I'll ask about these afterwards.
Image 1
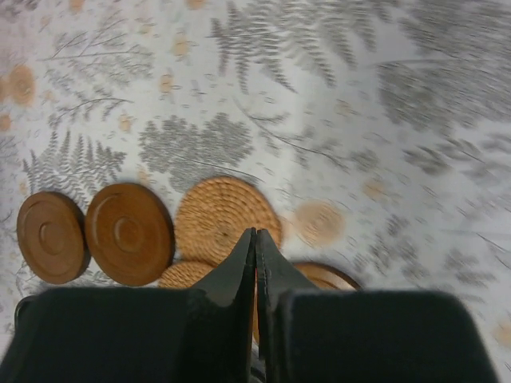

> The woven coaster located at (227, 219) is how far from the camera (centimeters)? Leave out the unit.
28.6
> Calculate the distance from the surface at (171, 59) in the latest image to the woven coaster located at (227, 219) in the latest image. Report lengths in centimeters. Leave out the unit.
15.6
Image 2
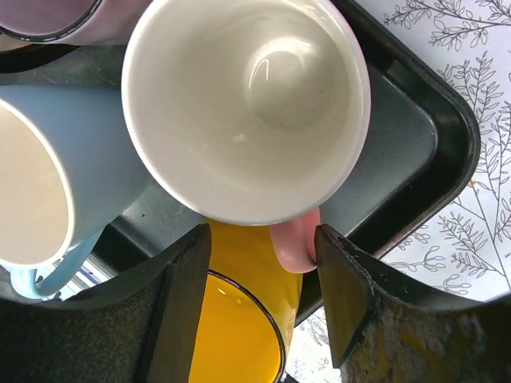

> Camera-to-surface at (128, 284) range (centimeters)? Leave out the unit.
8.3
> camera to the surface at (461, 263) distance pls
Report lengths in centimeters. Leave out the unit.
21.0
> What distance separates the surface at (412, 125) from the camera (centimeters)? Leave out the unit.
18.9
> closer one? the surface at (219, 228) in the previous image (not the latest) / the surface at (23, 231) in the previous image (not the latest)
surface at (219, 228) in the previous image (not the latest)
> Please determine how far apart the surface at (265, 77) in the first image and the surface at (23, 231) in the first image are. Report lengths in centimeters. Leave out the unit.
34.3
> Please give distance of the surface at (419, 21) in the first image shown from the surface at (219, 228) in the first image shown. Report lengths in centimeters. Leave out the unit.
22.6
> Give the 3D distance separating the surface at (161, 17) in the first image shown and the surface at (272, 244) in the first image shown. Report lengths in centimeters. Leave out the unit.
26.2
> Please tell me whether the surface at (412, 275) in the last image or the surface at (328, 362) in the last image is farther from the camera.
surface at (328, 362) in the last image
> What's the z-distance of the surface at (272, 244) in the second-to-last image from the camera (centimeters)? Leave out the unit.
11.9
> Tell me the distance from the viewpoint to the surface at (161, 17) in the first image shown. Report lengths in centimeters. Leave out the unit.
28.3
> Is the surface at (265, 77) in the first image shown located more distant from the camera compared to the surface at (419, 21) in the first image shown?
yes
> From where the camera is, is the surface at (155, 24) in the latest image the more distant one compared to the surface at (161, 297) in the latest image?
yes
